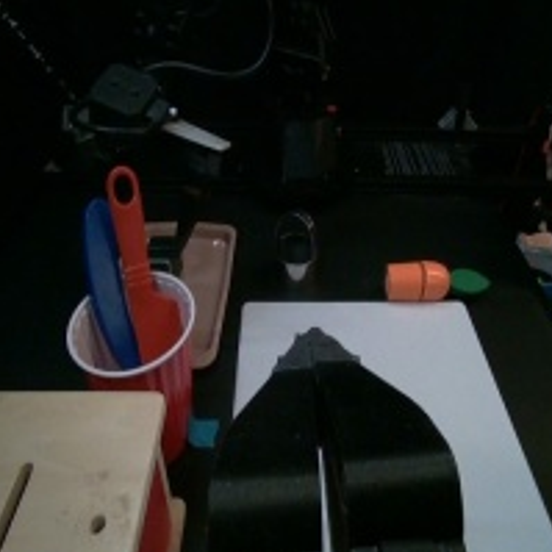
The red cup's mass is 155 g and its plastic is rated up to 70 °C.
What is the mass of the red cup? 155 g
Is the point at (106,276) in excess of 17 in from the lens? nope
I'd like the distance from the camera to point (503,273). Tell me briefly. The photo places point (503,273) at a depth of 20.2 in.
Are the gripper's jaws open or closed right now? The gripper looks closed, with its tips together.
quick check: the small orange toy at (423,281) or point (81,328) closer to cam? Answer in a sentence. Weighing the small orange toy at (423,281) against point (81,328) for camera distance, the nearer is point (81,328).
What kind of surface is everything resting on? A dark tabletop
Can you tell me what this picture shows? A black gripper reaches over a white board on a dark table, with a red cup of utensils, a wooden box, a tan tray and an orange toy with a green leaf around it.
